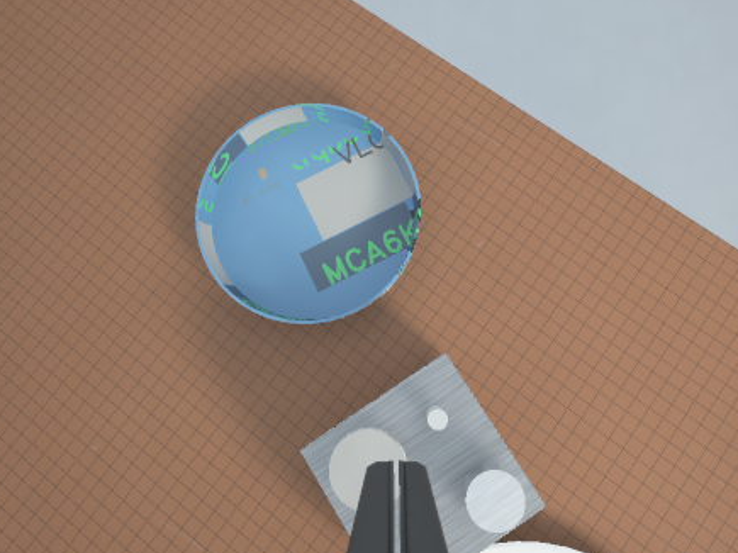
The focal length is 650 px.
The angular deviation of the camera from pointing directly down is 9°.
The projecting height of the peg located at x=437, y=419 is 3.7 centimeters.
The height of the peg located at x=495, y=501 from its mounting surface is 2.0 centimeters.
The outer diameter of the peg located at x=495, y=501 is 3.0 centimeters.
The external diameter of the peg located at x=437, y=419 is 1.0 centimeters.
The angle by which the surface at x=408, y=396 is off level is 0°.
